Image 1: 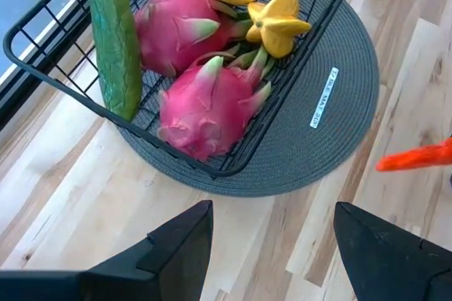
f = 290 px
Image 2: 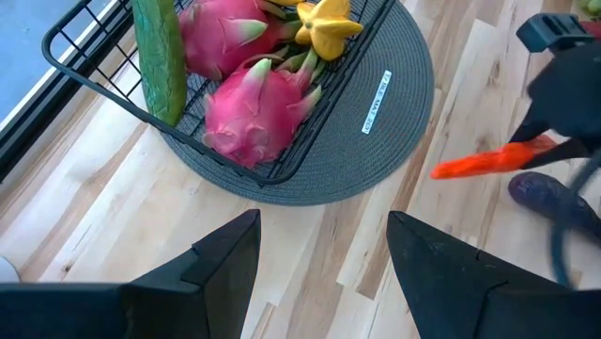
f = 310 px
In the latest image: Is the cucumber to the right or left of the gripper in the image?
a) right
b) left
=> b
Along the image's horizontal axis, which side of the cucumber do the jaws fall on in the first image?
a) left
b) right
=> b
